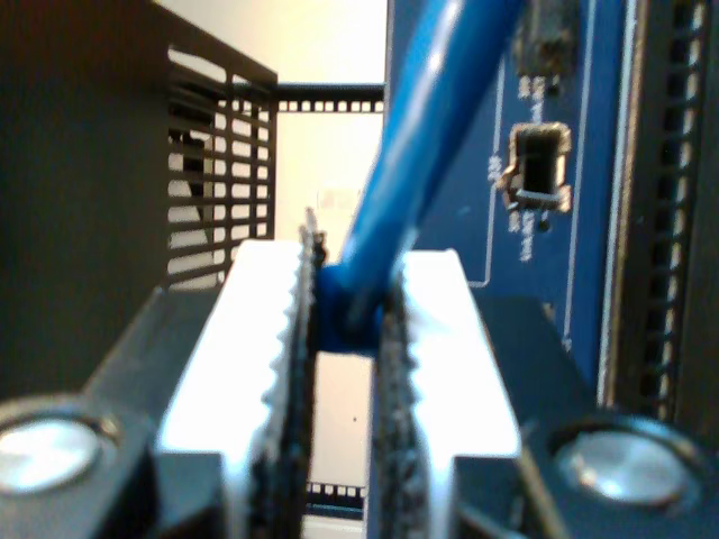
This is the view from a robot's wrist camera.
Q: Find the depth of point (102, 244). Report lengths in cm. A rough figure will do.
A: 34
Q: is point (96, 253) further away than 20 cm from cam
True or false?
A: true
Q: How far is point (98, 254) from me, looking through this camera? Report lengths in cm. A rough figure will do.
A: 34
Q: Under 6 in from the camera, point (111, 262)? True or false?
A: false
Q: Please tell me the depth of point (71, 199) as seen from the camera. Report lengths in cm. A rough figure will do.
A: 31
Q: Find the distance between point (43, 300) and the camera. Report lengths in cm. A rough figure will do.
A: 30
